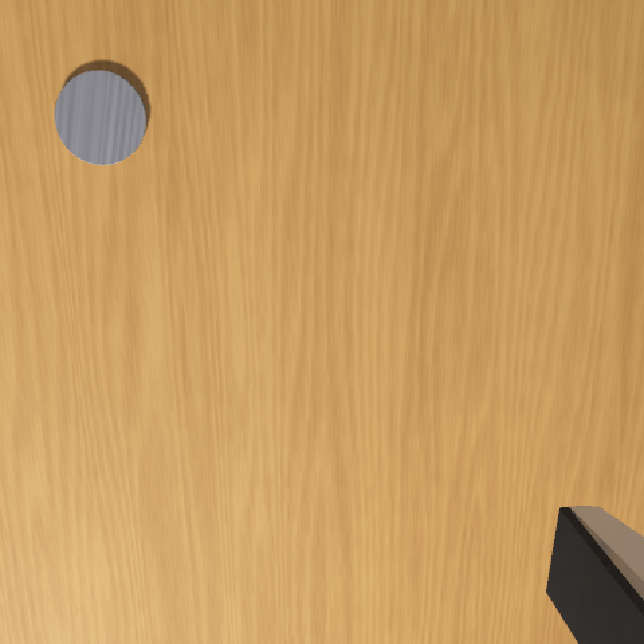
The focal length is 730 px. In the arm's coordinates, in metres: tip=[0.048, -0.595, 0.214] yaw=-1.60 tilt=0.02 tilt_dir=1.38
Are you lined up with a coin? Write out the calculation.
Coin: at (99, 117)
Going straight down, the gripper lands at: (237, 316)
Error right in the picture ≈ -0.037 m
Error up in the picture ≈ 0.057 m
Picture right, in the arm's axes = (cos(yaw), sin(yaw)) = (cos(-1.60), sin(-1.60)) = (-0.029, -1.000)
Picture up, in the arm's axes = (-sin(yaw), cos(yaw)) = (1.000, -0.029)
Move = error right × picture right + error up × picture up = -0.037 × (-0.029, -1.000) + 0.057 × (1.000, -0.029) = (0.058, 0.035) m
Goal = tip + move = (0.048, -0.595) + (0.058, 0.035) = (0.106, -0.560) m
Length of the move = √(0.058² + 0.035²) = 0.068 m
Lined up (within 0.02 m)? 0.068 ≥ 0.02, so no
